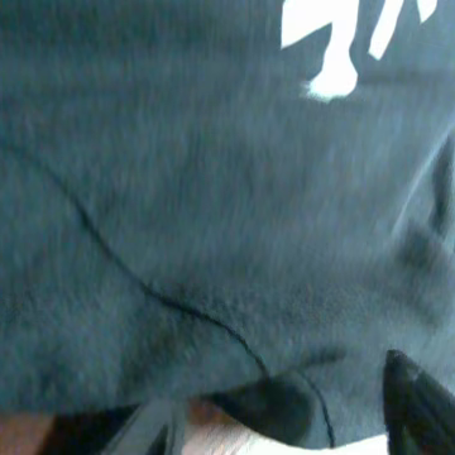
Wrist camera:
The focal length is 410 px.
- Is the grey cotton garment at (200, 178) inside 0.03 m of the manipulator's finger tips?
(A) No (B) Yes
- A
